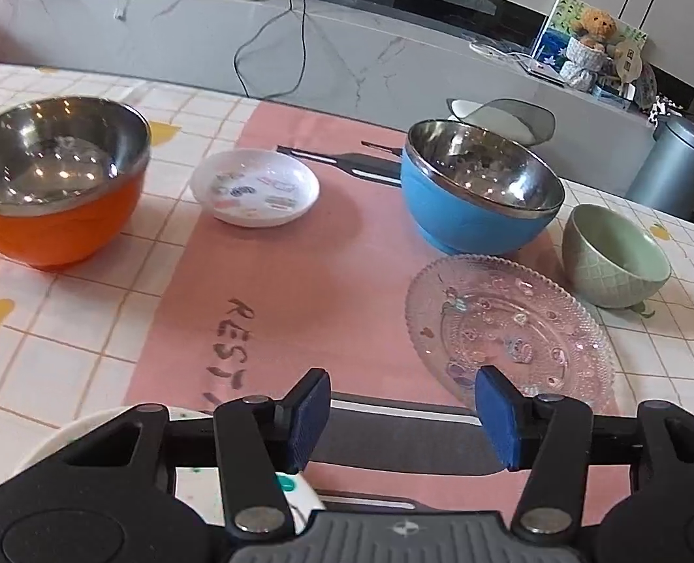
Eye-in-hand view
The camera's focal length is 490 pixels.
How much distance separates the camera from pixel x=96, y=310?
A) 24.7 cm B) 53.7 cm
A

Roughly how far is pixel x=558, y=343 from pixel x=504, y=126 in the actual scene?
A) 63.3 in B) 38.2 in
B

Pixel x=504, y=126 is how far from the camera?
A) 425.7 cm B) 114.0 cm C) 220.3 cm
B

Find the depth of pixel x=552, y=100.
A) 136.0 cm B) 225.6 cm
A

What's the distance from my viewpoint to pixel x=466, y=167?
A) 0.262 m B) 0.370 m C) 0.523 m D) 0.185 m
B

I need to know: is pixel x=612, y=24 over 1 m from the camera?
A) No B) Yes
B

